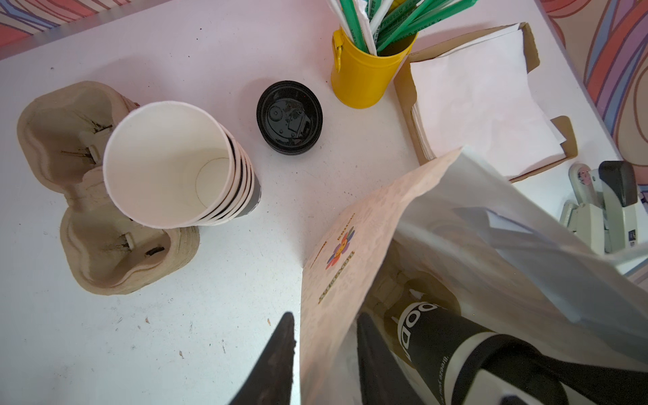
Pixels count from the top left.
Taking depth into account, what's the distance between the napkin box near (480,105) and the loose black lid near (289,117)?
Answer:
29.1 centimetres
How wide does the loose black lid near (289,117) measure?
Answer:
9.1 centimetres
The loose black lid near (289,117) — depth?
Answer:
32.9 centimetres
